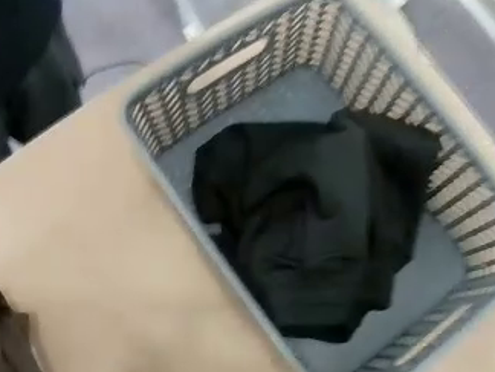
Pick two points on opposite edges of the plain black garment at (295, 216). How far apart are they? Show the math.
Physical size: about 20.6 cm
Edges: (192, 189), (414, 247)
Size in pixels = sqrt((414 - 192)^2 + (247 - 189)^2) = 229 px
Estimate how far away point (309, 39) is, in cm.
51.4
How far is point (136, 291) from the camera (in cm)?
50.4
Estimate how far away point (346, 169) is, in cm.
38.1
